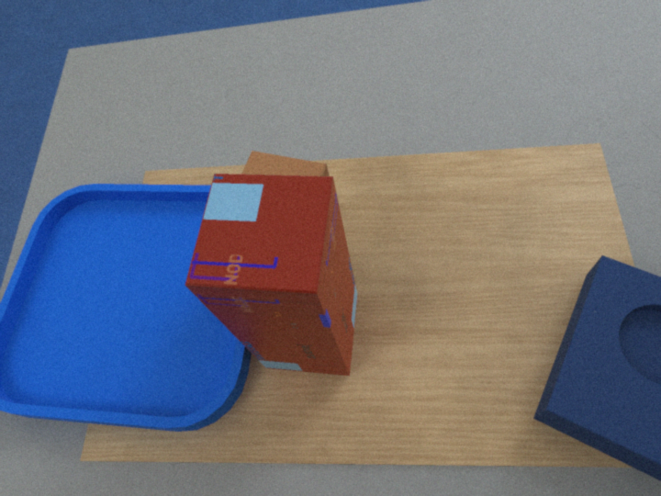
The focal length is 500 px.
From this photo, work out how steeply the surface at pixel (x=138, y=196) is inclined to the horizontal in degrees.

88

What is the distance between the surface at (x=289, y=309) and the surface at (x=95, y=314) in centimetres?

21.2

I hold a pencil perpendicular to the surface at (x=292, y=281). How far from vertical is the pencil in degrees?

0

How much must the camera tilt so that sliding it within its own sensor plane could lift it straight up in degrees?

62

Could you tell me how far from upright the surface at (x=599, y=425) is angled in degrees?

90

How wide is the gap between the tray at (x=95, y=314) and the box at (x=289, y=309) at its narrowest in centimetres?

1.2

